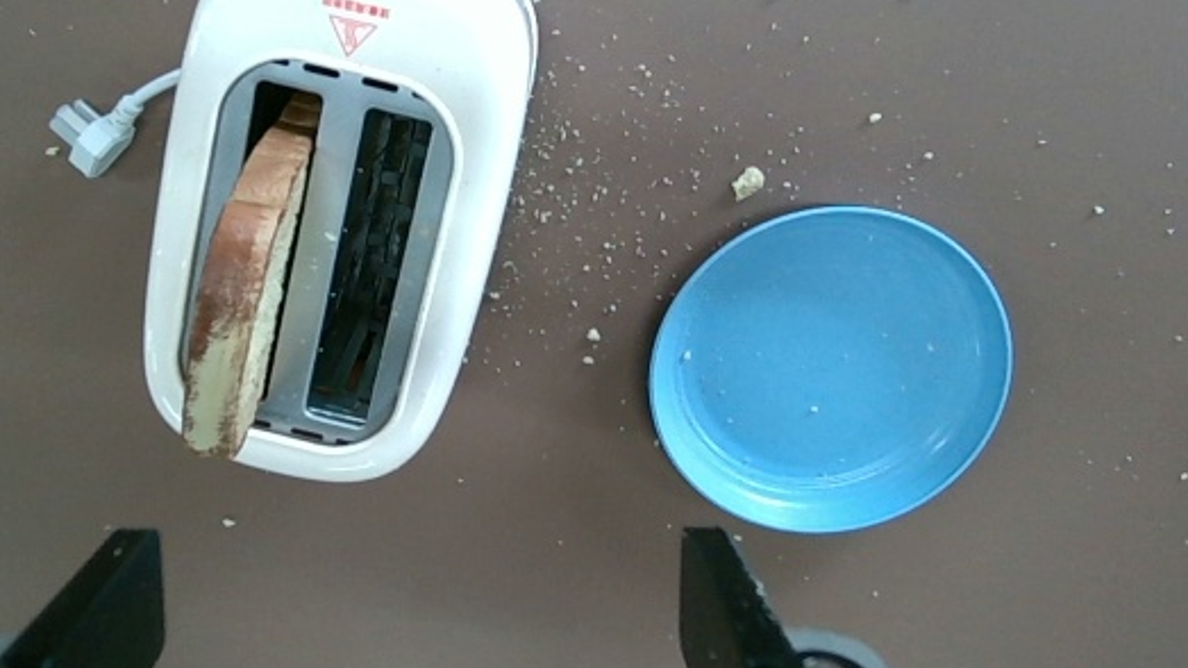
Operator: Which half of the frame is the better place to drop a tool that must not touch the blue plate near (832, 364), right or left?
Robot: left
Operator: If this photo were flipped top-to-bottom, on which side would the toaster appear, right or left?
Robot: left
Operator: Which way should a virtual pan shift the view, left or right, so that the toaster drifts toward the edge?
Robot: right
